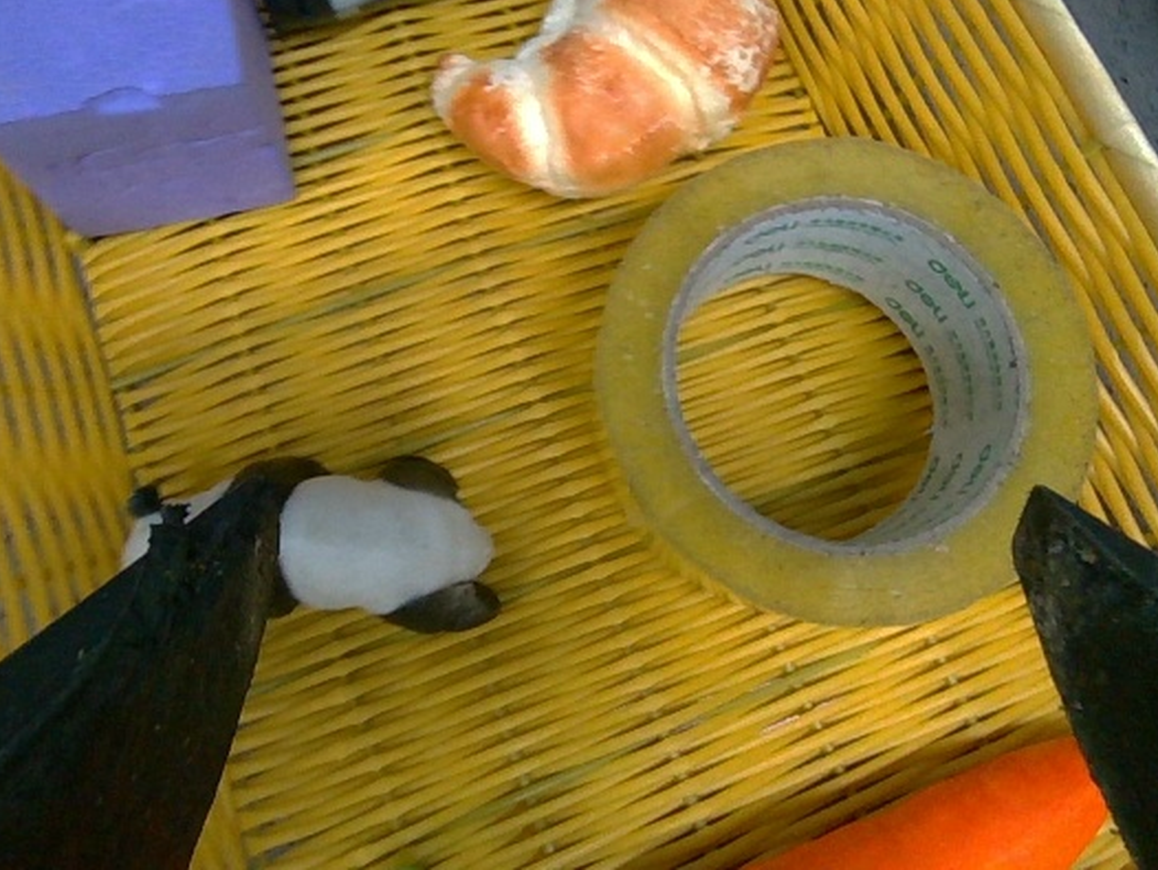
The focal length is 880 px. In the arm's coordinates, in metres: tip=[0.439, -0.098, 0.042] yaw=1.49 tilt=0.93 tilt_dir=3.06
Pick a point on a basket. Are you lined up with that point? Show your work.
Basket: pixel (637, 721)
Spot straight below the gripper: (583, 632)
Gap right in the image ≈ 0.014 m
Gap up in the image ≈ -0.020 m
Image right, in the arm's axes = (cos(yaw), sin(yaw)) = (cos(1.49), sin(1.49)) = (0.081, 0.997)
Image up, in the arm's axes = (-sin(yaw), cos(yaw)) = (-0.997, 0.081)
Move = gap right × image right + gap up × image up = 0.014 × (0.081, 0.997) + (-0.020) × (-0.997, 0.081) = (0.021, 0.012) m
Goal = tip + move = (0.439, -0.098) + (0.021, 0.012) = (0.460, -0.086) m
Distance to move = √(0.021² + 0.012²) = 0.024 m
Lined up (within 0.02 m)? 0.024 ≥ 0.02, so no
